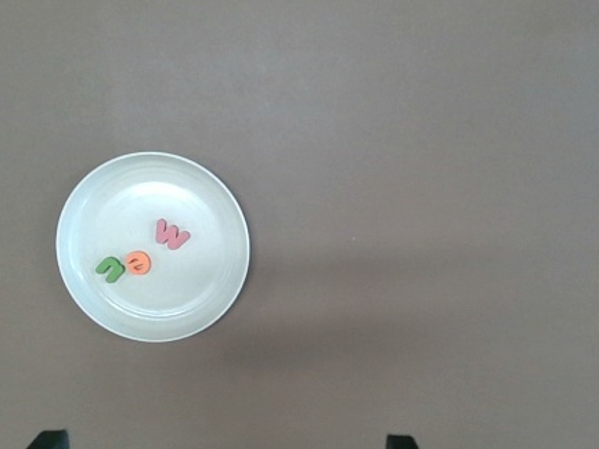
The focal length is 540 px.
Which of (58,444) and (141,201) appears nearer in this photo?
(58,444)

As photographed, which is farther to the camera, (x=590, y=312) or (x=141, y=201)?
(x=590, y=312)

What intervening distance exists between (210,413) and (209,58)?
0.38m

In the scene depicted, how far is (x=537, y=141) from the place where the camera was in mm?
575

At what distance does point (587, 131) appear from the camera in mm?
577

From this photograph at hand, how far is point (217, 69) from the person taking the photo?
54.8 cm

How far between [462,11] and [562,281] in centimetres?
30.3

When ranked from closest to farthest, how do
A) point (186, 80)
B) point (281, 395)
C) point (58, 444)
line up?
point (58, 444) → point (186, 80) → point (281, 395)

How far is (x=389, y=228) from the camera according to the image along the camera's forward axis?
0.58m

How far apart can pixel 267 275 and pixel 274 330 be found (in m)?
0.06

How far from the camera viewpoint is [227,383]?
58.3cm

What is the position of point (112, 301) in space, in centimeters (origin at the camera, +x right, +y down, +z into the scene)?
(-20.0, 8.3, 55.8)

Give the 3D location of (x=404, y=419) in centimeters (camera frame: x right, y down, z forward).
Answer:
(11.8, 21.9, 59.8)

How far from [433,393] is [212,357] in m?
0.25

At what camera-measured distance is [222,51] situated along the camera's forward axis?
0.55 m

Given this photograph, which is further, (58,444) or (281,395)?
(281,395)

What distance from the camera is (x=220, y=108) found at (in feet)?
1.81

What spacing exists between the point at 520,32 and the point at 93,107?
442 millimetres

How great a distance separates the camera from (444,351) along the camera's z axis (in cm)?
59.3

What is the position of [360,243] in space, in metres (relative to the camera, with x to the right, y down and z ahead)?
(0.064, 0.021, 0.576)

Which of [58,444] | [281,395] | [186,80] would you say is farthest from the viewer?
[281,395]

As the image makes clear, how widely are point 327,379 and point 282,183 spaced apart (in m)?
0.22

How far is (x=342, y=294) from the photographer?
581 mm
